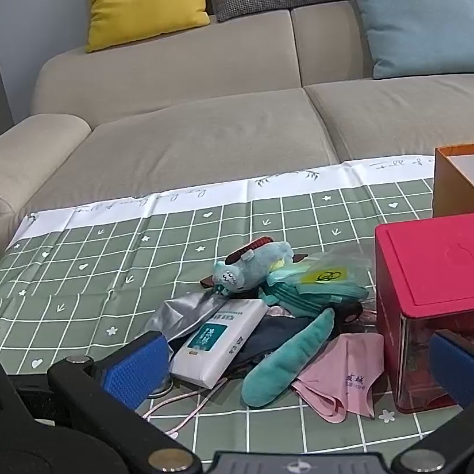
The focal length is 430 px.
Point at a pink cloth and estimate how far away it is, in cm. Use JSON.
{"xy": [346, 381], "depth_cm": 36.1}
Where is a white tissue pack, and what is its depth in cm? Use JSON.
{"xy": [219, 344], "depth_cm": 37.5}
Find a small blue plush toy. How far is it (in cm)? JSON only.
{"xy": [254, 266], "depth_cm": 40.2}
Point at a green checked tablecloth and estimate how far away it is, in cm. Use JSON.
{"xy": [78, 286], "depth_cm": 54.0}
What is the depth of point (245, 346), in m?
0.385
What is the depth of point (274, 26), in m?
1.273
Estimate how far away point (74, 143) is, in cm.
115.3
